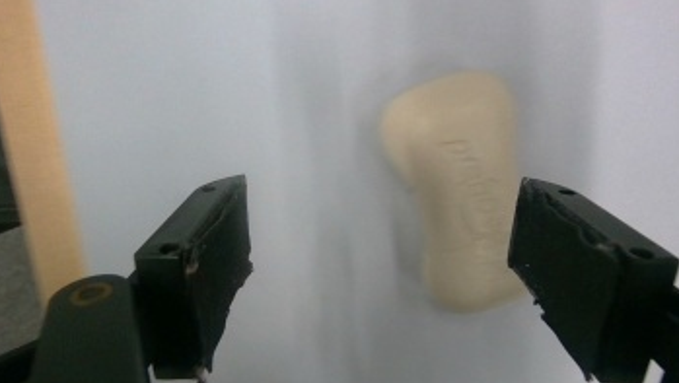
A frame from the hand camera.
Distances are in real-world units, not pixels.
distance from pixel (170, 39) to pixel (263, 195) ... 2.8 inches
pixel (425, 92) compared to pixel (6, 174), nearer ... Pixel (425, 92)
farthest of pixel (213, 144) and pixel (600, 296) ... Pixel (213, 144)
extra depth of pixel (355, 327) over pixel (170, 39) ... 1.3 inches
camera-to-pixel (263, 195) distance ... 7.0 inches
